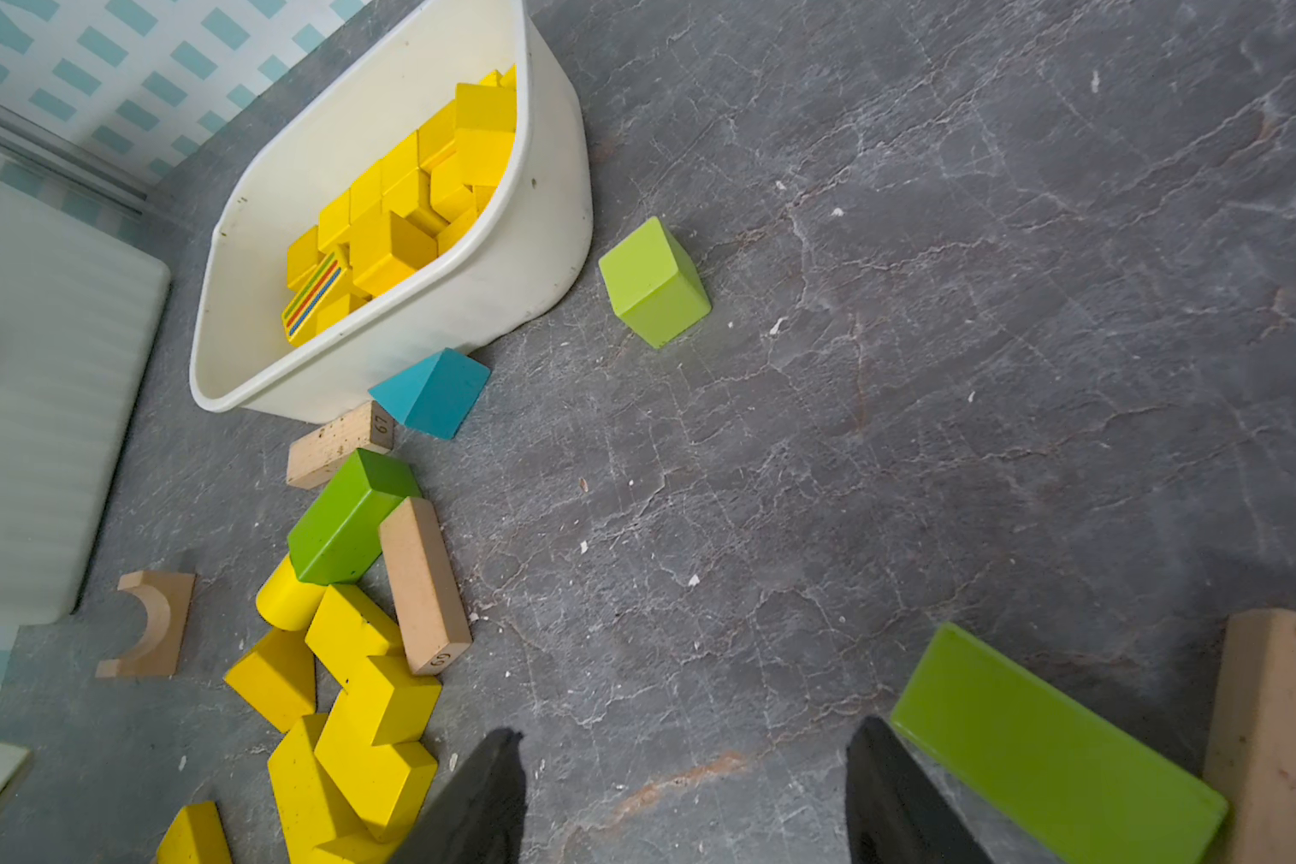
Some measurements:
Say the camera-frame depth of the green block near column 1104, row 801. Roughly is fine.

12 centimeters.

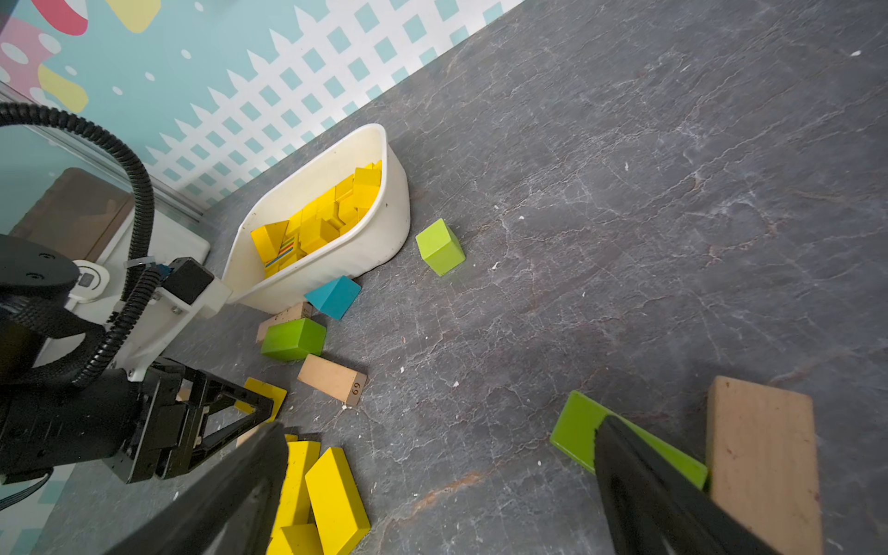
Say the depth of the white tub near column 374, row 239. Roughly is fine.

30 centimeters.

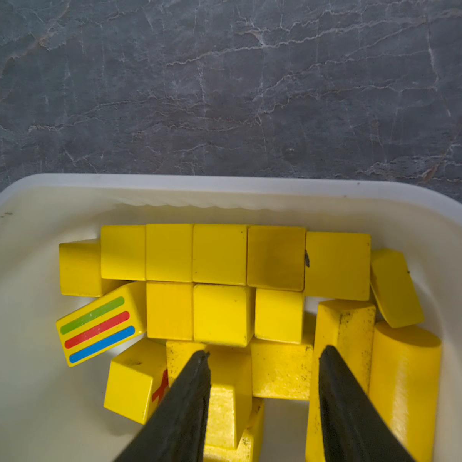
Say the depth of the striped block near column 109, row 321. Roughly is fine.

15 centimeters.

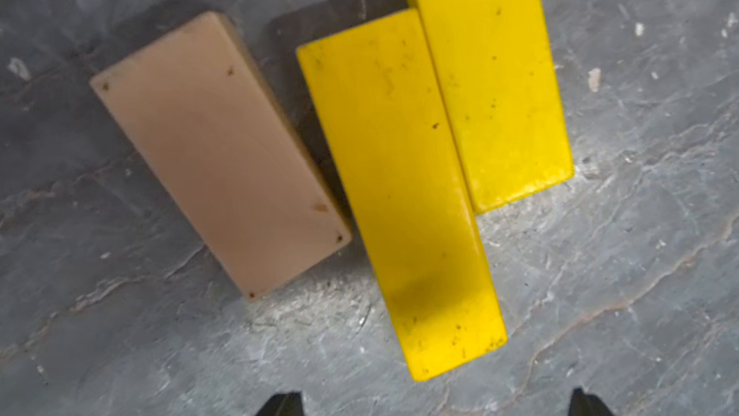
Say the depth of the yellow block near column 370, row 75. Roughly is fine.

11 centimeters.

